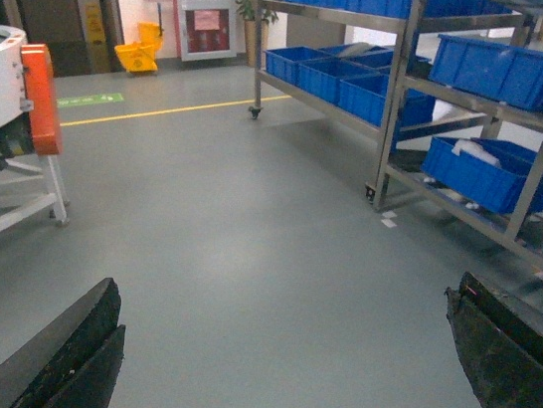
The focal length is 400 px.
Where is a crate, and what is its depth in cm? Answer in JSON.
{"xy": [521, 78], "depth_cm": 131.0}
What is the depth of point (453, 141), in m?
1.844
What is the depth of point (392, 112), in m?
1.801
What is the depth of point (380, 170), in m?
1.947
